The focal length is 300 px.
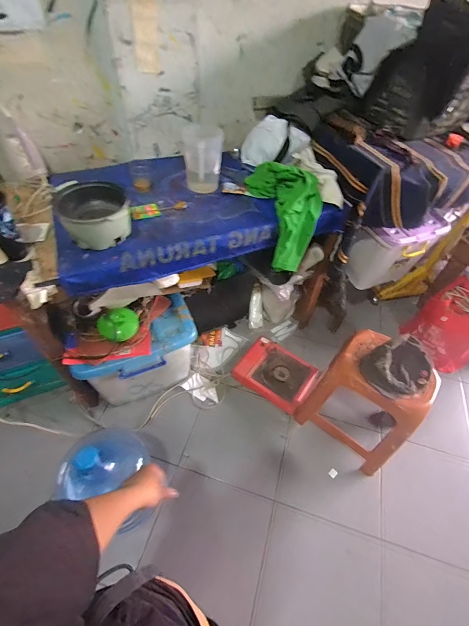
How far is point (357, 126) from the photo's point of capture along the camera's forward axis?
1097 millimetres

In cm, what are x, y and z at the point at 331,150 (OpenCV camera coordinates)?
(37.2, -62.3, 116.6)

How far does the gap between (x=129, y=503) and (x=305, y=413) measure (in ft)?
3.174

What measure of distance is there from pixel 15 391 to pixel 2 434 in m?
0.209

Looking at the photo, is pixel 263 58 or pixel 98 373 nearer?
pixel 98 373

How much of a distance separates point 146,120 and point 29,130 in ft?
1.327

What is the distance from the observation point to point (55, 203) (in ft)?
2.886

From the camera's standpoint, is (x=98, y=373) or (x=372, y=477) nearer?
(x=98, y=373)

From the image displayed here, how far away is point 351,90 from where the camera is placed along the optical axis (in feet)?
3.668

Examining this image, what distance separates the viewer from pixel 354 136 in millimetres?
1107

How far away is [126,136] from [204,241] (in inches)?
23.89

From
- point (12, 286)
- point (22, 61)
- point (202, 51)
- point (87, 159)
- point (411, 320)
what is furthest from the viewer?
point (411, 320)

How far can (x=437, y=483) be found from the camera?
4.807 ft

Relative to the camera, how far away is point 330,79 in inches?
45.44

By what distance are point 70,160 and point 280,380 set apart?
128.0cm

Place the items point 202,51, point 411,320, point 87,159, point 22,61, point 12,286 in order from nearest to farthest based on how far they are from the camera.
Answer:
point 12,286, point 22,61, point 202,51, point 87,159, point 411,320

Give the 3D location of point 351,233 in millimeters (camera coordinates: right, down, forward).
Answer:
(444, -300, 1153)

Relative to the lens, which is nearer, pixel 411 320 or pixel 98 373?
pixel 98 373

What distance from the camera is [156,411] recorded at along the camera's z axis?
53.93 inches

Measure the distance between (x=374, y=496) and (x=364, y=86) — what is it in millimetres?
1552

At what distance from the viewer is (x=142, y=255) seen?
34.95 inches

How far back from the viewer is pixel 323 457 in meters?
1.268

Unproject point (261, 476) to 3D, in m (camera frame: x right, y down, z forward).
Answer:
(0.109, 0.673, 1.258)
